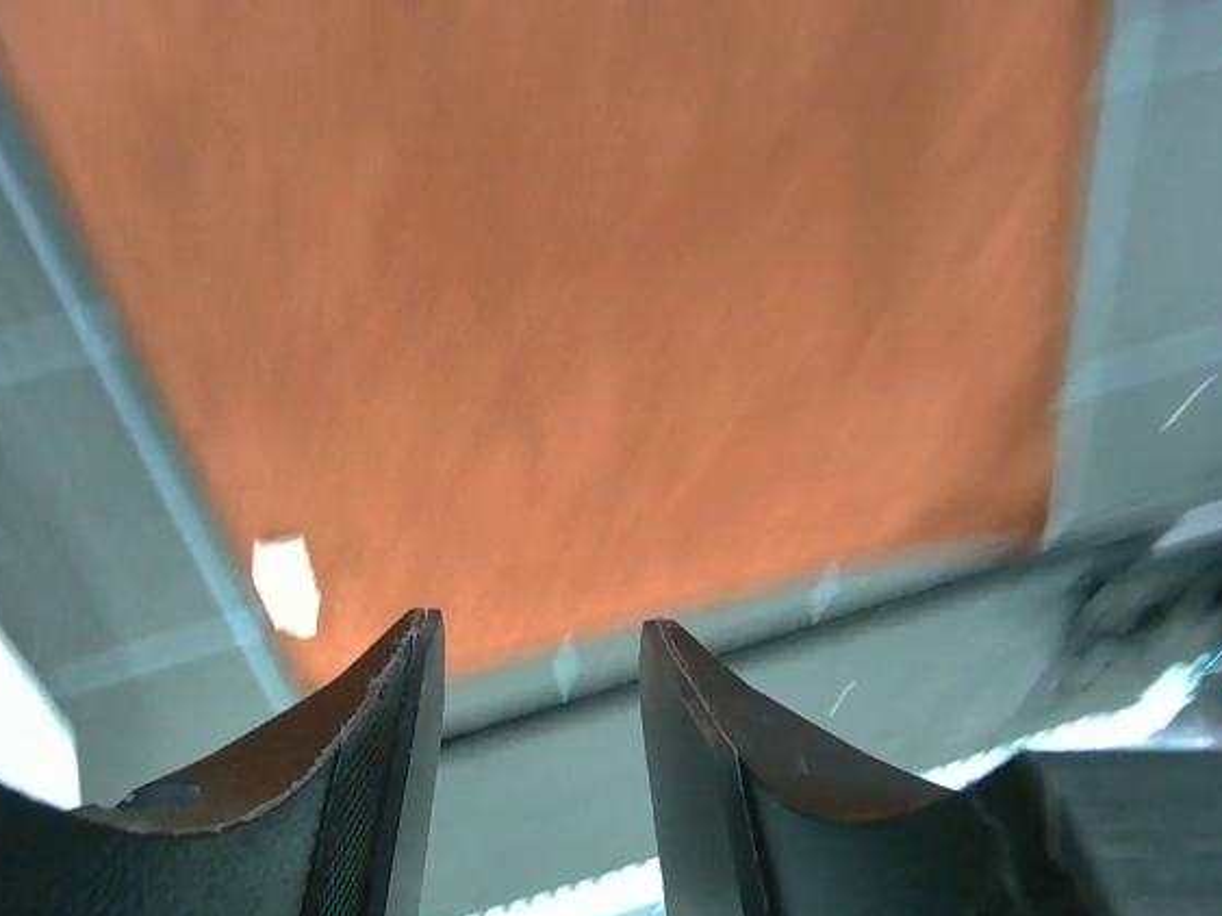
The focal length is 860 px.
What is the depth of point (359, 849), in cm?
8.2
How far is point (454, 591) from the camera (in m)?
0.31
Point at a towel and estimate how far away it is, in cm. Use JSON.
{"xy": [578, 326], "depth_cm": 26.0}
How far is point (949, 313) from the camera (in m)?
0.29
